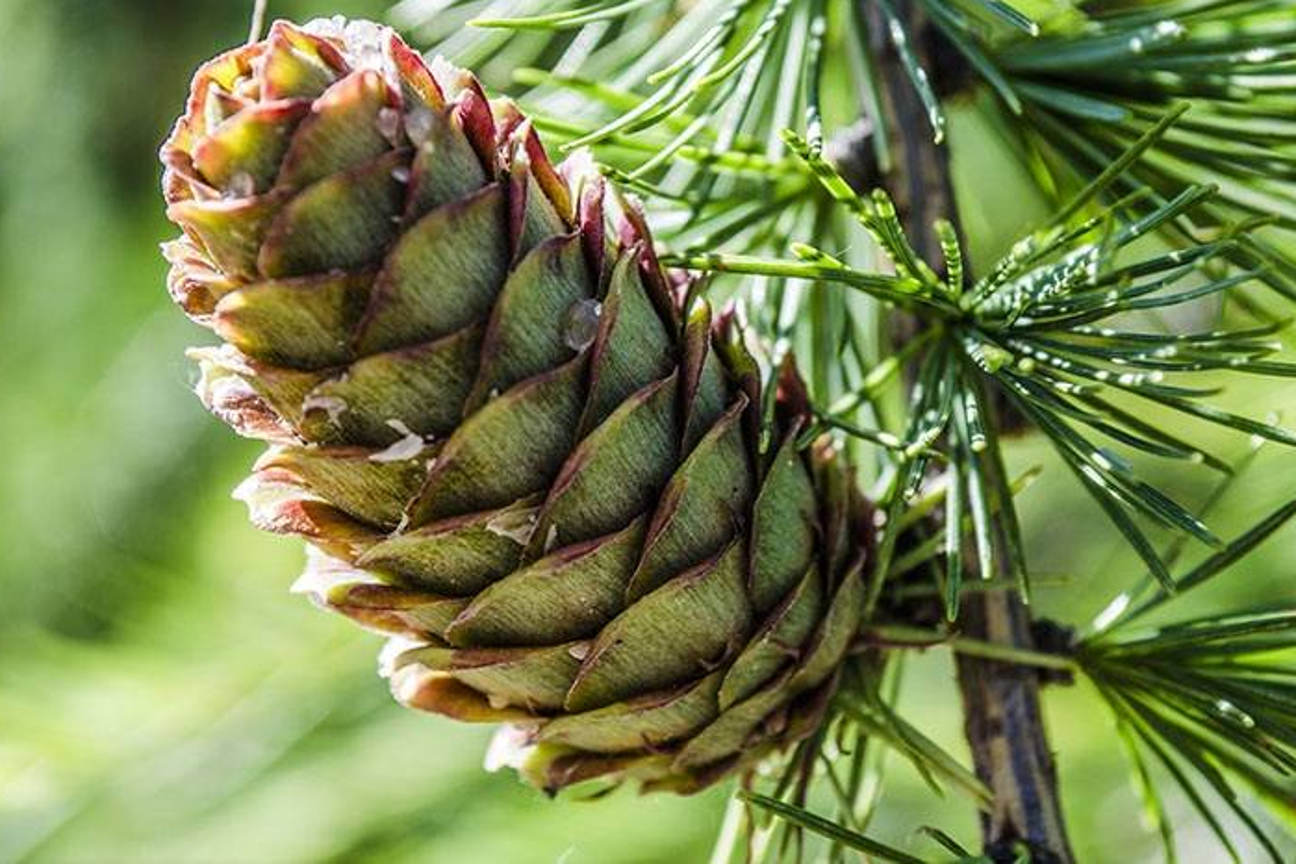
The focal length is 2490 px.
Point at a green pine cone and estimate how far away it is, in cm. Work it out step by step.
Position in the image: (501, 421)
Endpoints: (206, 65), (779, 744)
Span in pixels = √((779 - 206)² + (744 - 65)²) = 888 px
True span ≈ 3.7 cm
Distance from the camera = focal length × true span / span in pixels = 2490 × 3.7 / 888 = 10.4 cm
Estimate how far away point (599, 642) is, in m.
0.106
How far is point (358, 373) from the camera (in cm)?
9.9
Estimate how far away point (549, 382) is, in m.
0.102
